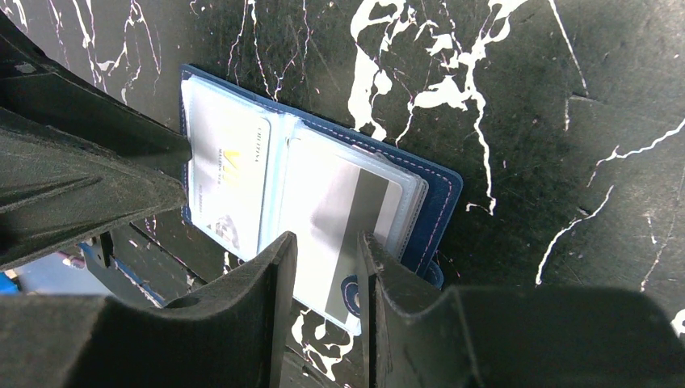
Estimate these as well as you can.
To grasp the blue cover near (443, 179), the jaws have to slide right.
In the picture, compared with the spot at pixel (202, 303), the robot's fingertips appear higher.
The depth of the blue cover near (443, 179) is 13 centimeters.
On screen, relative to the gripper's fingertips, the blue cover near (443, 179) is higher.
